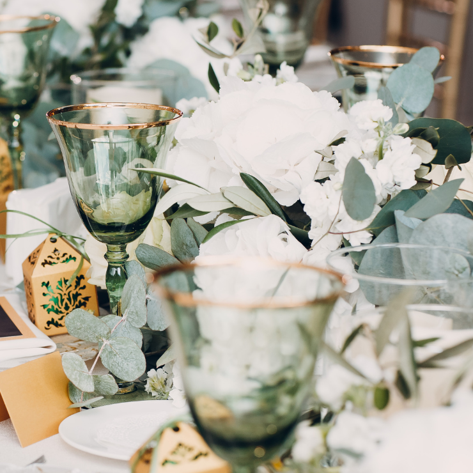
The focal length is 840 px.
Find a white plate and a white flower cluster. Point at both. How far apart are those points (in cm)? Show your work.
White plate: at (116, 427), depth ≈ 51.1 cm
White flower cluster: at (258, 137), depth ≈ 54.3 cm
Gap in the image plane ≈ 20.0 cm
Depth gap = 54.3 - 51.1 = 3.2 cm
Straight-line distance = √(gap in the image plane² + depth gap²) = √(20.0² + 3.2²) = 20.3 cm
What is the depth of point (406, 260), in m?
0.46
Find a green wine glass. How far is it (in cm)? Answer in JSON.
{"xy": [115, 172], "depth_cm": 54.1}
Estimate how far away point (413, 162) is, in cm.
50.6
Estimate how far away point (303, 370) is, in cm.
37.4
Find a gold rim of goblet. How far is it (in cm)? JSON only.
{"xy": [241, 262], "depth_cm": 38.8}
